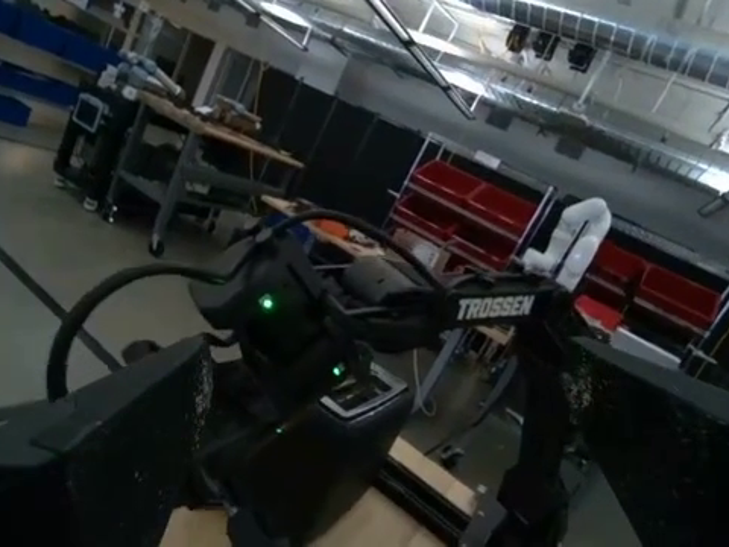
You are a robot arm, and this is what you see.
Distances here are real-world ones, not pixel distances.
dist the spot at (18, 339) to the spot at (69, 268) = 0.83 m
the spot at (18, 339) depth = 2.00 m
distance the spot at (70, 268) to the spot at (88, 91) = 1.70 m
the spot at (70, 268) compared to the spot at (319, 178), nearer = The spot at (70, 268)
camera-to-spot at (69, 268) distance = 2.74 m
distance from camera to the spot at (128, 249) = 3.36 m
